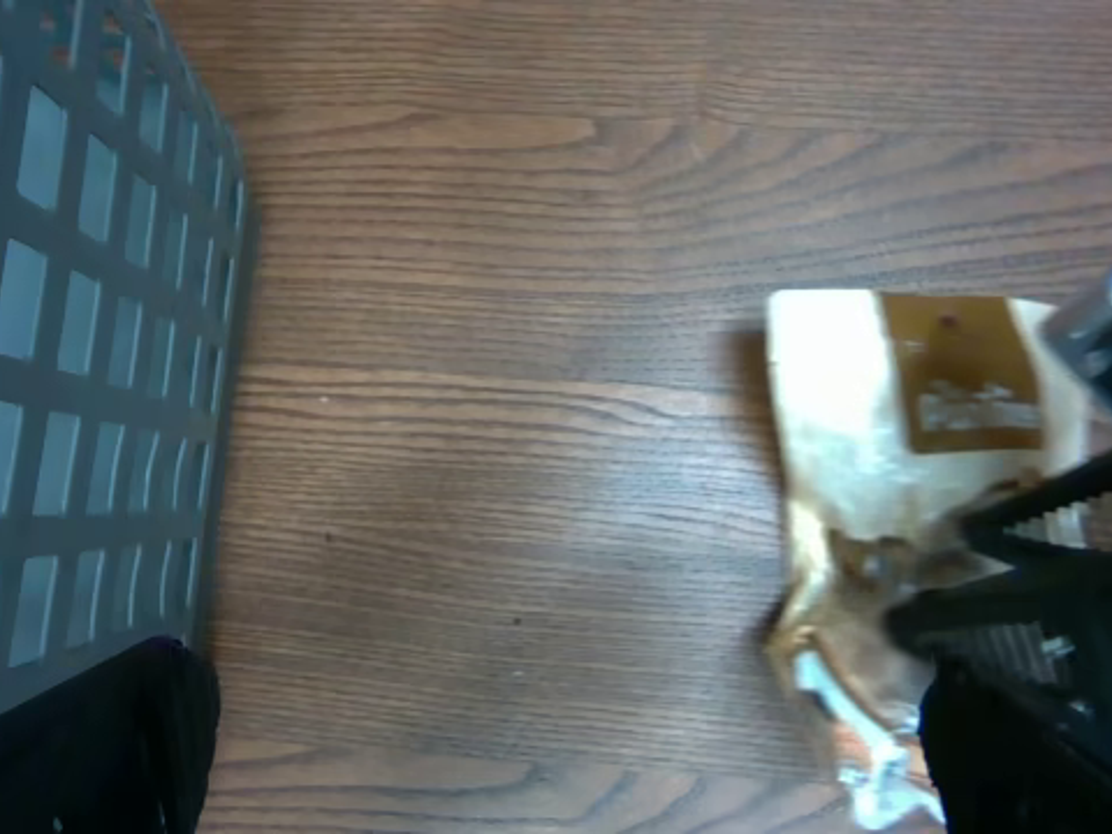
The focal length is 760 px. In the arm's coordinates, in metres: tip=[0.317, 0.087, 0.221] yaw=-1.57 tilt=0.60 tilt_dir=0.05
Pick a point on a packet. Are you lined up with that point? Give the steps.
Packet: at (932, 406)
Spot straight below the gripper: (574, 572)
Offset right in the picture: about 0.138 m
Offset up in the picture: about 0.067 m
Picture right, in the arm's axes = (cos(yaw), sin(yaw)) = (cos(-1.57), sin(-1.57)) = (0.001, -1.000)
Picture up, in the arm's axes = (-sin(yaw), cos(yaw)) = (1.000, 0.001)
Move = offset right * picture right + offset up * picture up = 0.138 * (0.001, -1.000) + 0.067 * (1.000, 0.001) = (0.067, -0.138) m
Target = tip + move = (0.317, 0.087) + (0.067, -0.138) = (0.384, -0.051) m
Length of the move = sqrt(0.067^2 + (-0.138)^2) = 0.153 m
Lined up (within 0.02 m)? 0.153 >= 0.02, so no
